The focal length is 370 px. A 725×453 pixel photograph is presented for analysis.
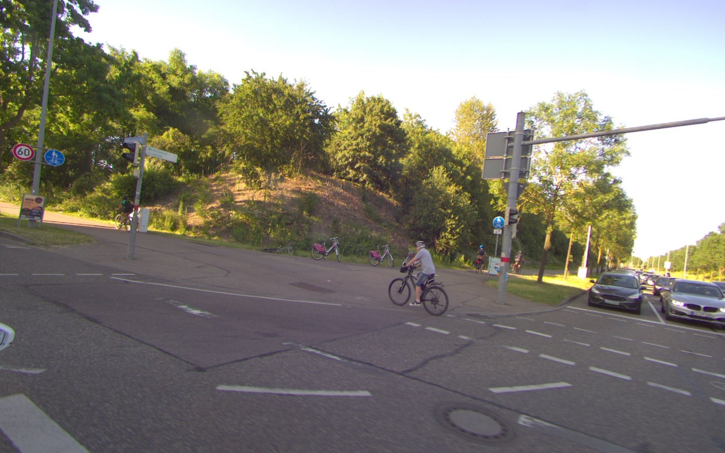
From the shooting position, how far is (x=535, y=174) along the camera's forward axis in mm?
22024

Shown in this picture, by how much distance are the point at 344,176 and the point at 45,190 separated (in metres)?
25.4

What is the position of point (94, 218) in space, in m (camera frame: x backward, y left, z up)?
(-22.80, 16.51, 1.08)

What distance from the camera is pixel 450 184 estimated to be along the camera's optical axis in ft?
116

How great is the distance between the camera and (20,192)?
30.5 m

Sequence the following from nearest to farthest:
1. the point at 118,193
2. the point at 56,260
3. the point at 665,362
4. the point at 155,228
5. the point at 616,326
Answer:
the point at 665,362, the point at 56,260, the point at 616,326, the point at 155,228, the point at 118,193

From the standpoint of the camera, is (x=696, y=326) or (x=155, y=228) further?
(x=155, y=228)

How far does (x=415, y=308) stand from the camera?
9.62 metres

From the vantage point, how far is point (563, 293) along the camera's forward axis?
17373mm

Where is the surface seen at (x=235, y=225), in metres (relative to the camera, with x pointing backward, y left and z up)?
(-21.64, 7.46, 0.60)

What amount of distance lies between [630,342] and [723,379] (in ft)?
7.35

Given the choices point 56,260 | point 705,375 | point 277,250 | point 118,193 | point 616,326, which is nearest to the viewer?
point 705,375

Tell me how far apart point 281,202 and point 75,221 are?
11.1 m

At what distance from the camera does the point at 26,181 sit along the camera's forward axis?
30.6 metres

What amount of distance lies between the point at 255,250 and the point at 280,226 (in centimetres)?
427

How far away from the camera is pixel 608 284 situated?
54.4 feet

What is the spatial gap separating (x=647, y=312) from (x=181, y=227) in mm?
22703

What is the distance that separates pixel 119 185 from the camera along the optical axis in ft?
82.1

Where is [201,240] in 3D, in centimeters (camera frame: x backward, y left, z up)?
(-1793, 780, -18)

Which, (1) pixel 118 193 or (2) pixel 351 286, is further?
(1) pixel 118 193

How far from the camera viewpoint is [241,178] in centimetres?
2810

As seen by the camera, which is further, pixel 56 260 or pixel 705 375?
pixel 56 260

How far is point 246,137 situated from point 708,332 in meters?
23.2
